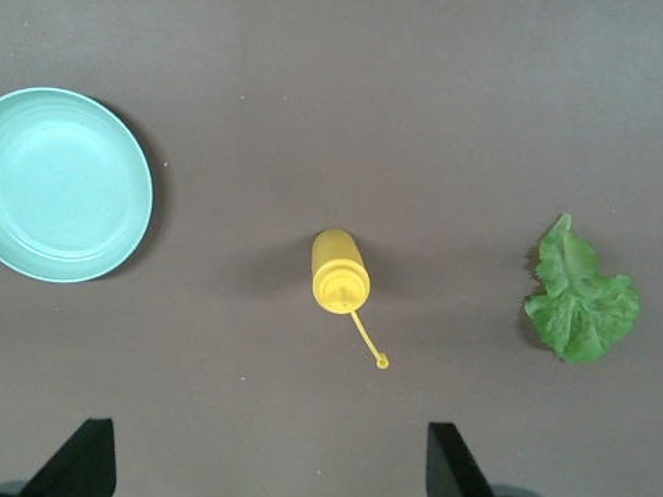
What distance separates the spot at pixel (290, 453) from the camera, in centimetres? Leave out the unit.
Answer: 63.7
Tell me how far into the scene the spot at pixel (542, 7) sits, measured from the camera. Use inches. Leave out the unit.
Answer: 20.7
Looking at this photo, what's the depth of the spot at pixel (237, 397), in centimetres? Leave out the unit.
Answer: 61.7
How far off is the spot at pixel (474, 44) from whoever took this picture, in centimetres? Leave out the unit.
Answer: 53.2
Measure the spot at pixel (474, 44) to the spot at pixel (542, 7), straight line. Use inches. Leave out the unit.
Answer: 2.9
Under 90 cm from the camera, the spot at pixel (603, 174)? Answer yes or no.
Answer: yes
